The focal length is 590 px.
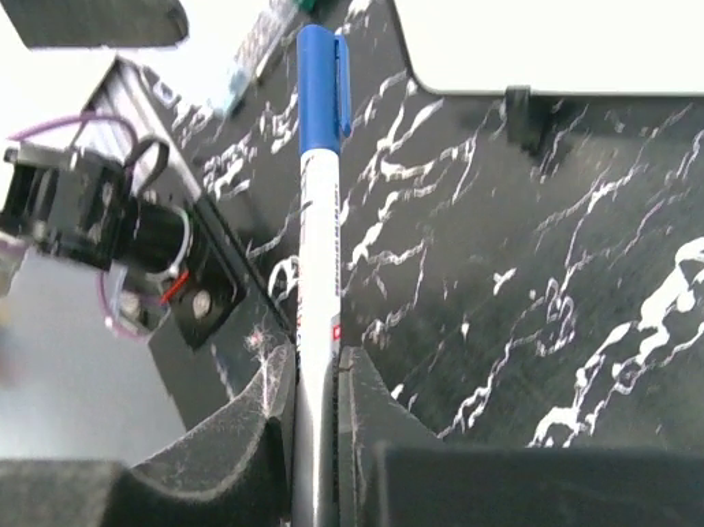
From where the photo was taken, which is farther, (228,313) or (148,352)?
(148,352)

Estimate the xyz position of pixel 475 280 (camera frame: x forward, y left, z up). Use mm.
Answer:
(341, -71, -10)

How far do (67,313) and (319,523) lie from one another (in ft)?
1.976

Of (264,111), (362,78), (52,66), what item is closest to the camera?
(362,78)

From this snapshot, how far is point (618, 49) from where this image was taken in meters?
0.281

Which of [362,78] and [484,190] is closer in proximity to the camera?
[484,190]

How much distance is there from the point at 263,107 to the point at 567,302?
0.319 meters

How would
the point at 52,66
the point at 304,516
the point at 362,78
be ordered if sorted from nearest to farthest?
1. the point at 304,516
2. the point at 362,78
3. the point at 52,66

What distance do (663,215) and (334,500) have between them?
24.2cm

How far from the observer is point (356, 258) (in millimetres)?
401

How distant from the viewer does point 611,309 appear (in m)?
0.290

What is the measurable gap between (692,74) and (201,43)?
0.407 meters

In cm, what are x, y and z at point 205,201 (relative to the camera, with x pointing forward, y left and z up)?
(52.8, 13.0, 5.5)

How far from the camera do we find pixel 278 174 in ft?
1.559

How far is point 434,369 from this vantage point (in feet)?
1.122

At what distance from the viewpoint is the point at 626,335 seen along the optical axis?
11.12 inches

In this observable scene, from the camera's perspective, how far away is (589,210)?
1.021 feet

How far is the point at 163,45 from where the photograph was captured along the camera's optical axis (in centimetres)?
19.3

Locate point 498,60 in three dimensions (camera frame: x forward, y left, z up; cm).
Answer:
(32.6, -7.9, 11.0)

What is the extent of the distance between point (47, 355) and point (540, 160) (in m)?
0.556

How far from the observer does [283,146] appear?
1.578 ft

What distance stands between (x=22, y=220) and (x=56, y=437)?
0.274 metres

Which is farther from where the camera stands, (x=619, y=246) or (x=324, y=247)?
(x=619, y=246)
